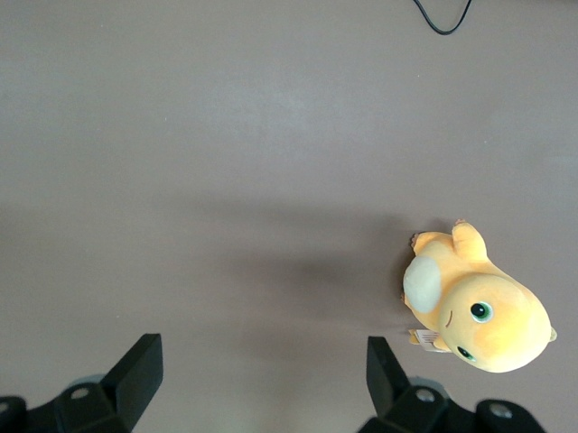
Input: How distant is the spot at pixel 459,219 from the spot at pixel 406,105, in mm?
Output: 209
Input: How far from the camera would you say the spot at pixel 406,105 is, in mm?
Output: 548
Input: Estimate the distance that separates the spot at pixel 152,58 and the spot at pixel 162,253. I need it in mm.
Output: 304
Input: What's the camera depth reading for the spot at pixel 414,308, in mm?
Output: 556
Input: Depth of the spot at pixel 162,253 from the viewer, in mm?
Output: 595
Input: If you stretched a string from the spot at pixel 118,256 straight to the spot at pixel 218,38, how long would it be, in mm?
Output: 381
